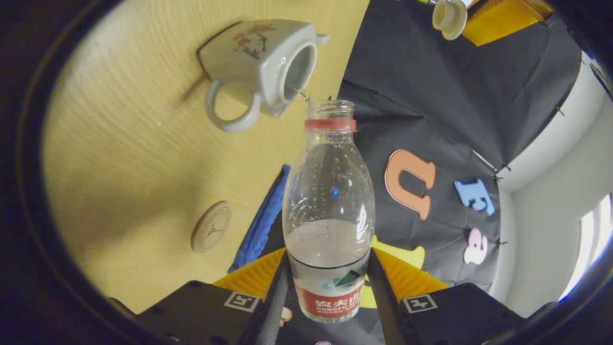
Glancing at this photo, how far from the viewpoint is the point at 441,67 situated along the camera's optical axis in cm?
63.7

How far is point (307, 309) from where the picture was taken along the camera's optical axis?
0.410 feet

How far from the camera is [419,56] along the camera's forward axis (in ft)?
2.084

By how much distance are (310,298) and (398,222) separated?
2.174 feet

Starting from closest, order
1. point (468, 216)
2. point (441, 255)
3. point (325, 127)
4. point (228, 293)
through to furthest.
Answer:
point (228, 293) → point (325, 127) → point (441, 255) → point (468, 216)

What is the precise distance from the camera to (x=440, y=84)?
69.8cm

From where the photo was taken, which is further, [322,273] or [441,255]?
[441,255]

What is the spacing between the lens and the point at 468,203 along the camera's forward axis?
0.788m

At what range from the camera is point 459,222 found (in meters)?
0.723

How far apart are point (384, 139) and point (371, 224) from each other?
0.810 m

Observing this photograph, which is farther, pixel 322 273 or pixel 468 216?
pixel 468 216

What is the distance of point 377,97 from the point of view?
92.9 cm

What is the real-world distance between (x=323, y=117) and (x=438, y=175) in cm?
97.9

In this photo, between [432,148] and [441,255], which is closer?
[441,255]

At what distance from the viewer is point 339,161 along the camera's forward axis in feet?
0.335

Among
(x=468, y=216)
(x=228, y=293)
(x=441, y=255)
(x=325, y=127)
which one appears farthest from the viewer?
(x=468, y=216)

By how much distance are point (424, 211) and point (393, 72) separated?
30.30 inches

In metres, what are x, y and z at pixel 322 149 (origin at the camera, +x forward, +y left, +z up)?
(0.104, -0.008, 0.014)

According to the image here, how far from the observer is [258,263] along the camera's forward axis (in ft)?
0.374

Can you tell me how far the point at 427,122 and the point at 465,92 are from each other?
32.7cm

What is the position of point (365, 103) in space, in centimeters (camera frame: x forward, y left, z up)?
(90.6, -29.5, 39.9)

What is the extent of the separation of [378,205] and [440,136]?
0.700 meters

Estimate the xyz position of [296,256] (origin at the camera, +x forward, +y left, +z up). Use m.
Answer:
(0.112, 0.008, -0.059)
